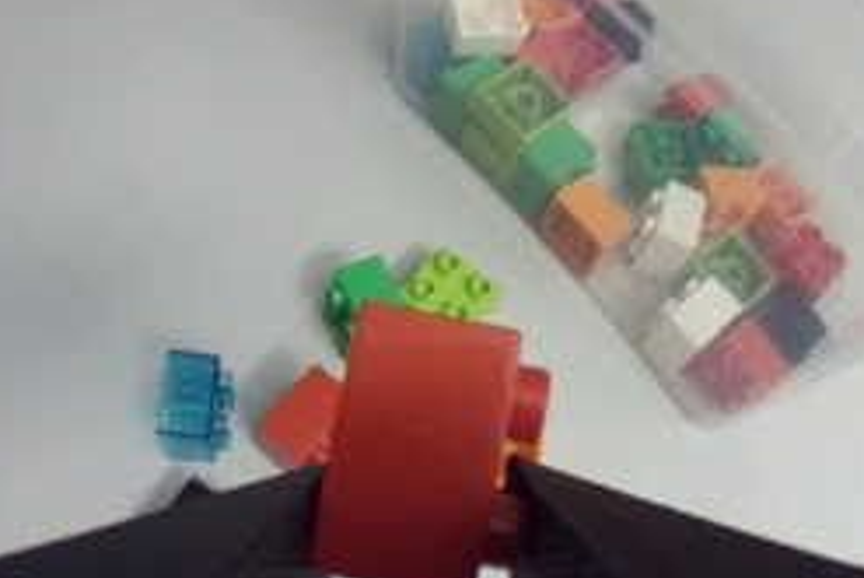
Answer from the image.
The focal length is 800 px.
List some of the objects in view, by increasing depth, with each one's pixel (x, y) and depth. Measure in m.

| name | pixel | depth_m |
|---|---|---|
| green toy brick | [718, 138] | 0.229 |
| orange toy brick | [736, 197] | 0.237 |
| lime green toy brick | [729, 260] | 0.256 |
| green toy brick | [655, 152] | 0.259 |
| orange toy brick | [295, 429] | 0.264 |
| blue toy brick | [197, 394] | 0.265 |
| white toy brick | [669, 222] | 0.274 |
| white toy brick | [697, 313] | 0.285 |
| lime green toy brick | [362, 281] | 0.296 |
| green toy brick | [557, 155] | 0.310 |
| lime green toy brick | [445, 285] | 0.314 |
| orange toy brick | [585, 222] | 0.319 |
| lime green toy brick | [456, 85] | 0.344 |

